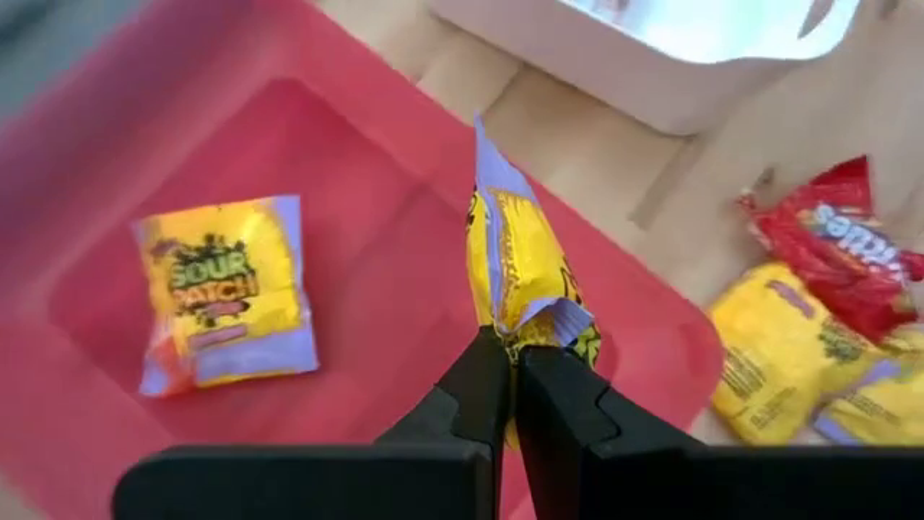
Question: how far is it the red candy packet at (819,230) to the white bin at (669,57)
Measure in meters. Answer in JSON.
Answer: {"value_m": 0.117}

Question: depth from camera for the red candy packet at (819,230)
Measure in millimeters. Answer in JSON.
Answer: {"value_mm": 228}

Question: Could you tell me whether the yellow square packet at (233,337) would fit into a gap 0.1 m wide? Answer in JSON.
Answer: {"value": true}

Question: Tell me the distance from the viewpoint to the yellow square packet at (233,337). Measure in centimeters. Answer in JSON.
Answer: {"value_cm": 20.9}

